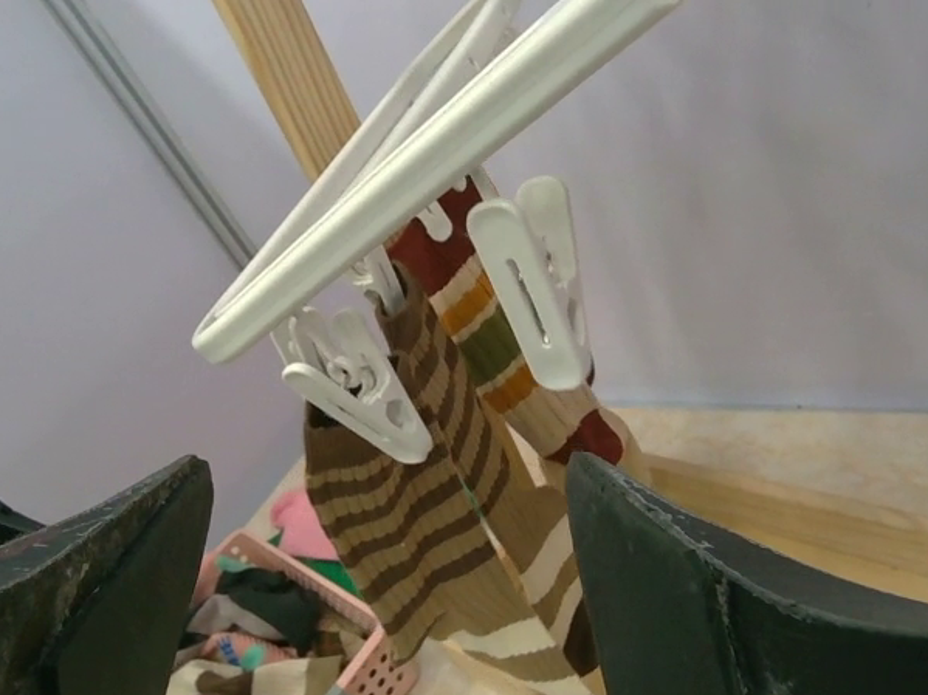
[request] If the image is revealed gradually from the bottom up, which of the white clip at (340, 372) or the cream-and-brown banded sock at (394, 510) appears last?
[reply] The white clip
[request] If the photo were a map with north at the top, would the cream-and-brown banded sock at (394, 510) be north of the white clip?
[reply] No
